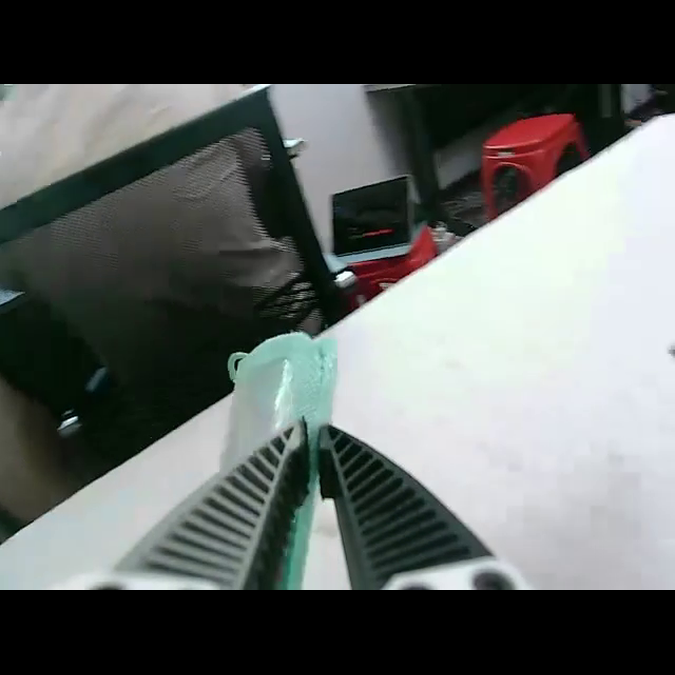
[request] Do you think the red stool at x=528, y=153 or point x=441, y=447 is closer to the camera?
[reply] Point x=441, y=447.
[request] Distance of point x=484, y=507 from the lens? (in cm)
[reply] 26.8 cm.
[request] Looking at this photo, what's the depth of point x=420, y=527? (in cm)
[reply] 8.9 cm.
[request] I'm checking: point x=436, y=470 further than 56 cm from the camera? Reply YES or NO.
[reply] NO.
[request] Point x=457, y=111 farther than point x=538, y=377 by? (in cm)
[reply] 198.2 cm.
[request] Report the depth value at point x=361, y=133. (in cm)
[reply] 232.0 cm.
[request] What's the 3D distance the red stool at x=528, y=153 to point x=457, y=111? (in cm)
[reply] 66.6 cm.
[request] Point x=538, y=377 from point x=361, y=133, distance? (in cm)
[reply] 224.0 cm.
